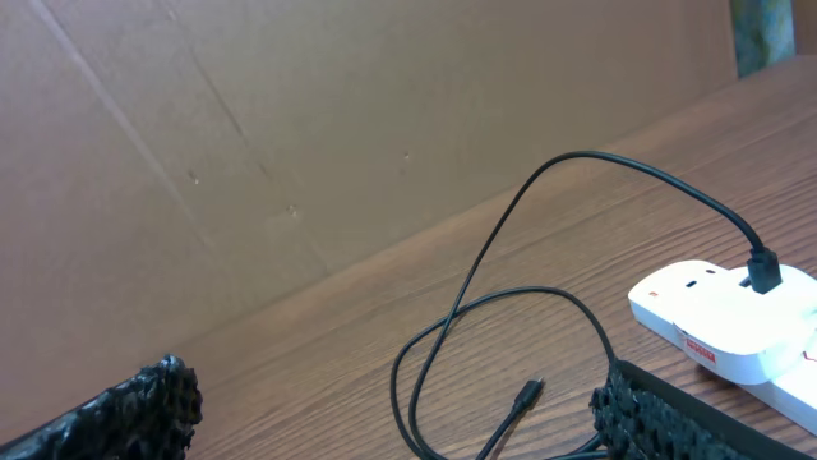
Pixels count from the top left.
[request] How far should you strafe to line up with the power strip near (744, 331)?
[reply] 18.1 cm right.
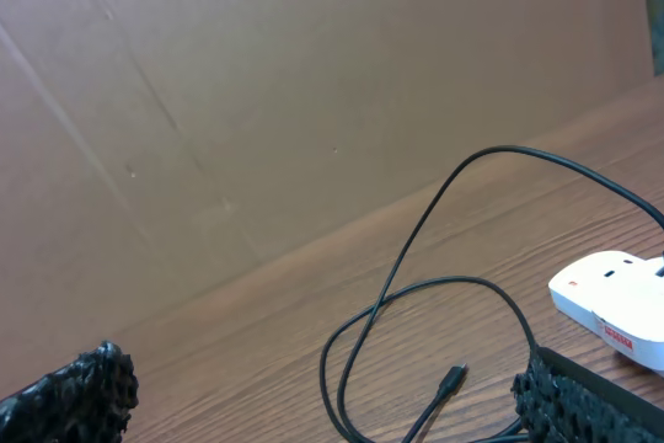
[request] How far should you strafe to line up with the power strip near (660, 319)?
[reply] 18.1 cm right.
